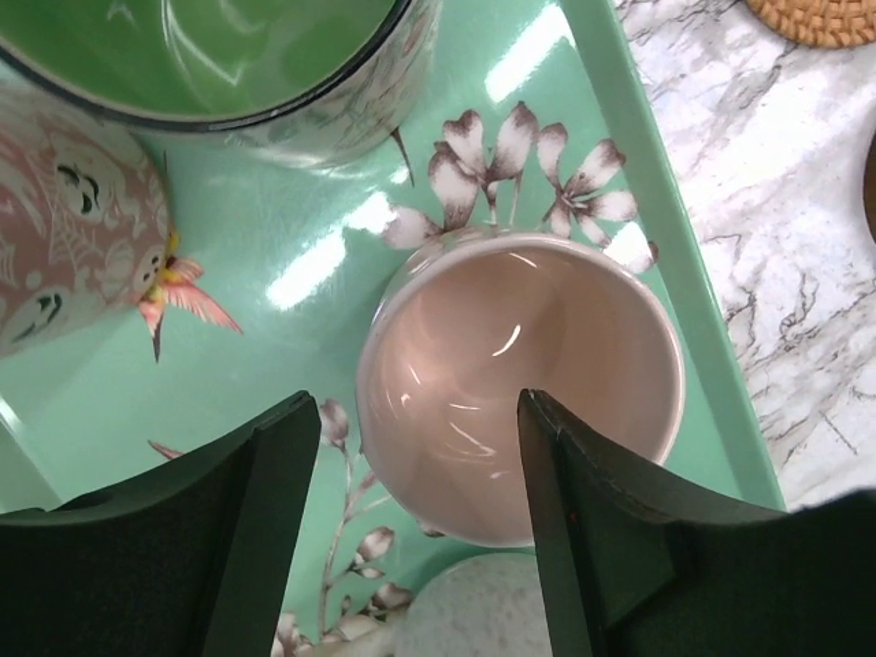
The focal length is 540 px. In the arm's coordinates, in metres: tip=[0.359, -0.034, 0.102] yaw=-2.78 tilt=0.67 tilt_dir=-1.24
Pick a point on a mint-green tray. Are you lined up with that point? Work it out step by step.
Mint-green tray: at (296, 253)
Where the gripper would land if lowered straight down: (419, 353)
Gap right in the picture ≈ -0.050 m
Gap up in the picture ≈ 0.038 m
Picture right, in the arm's axes = (cos(yaw), sin(yaw)) = (cos(-2.78), sin(-2.78)) = (-0.935, -0.354)
Picture up, in the arm's axes = (-sin(yaw), cos(yaw)) = (0.354, -0.935)
Move = gap right × picture right + gap up × picture up = -0.050 × (-0.935, -0.354) + 0.038 × (0.354, -0.935) = (0.060, -0.018) m
Goal = tip + move = (0.359, -0.034) + (0.060, -0.018) = (0.419, -0.052) m
Length of the move = √(0.060² + (-0.018)²) = 0.063 m
Lined up (within 0.02 m)? 0.063 ≥ 0.02, so no
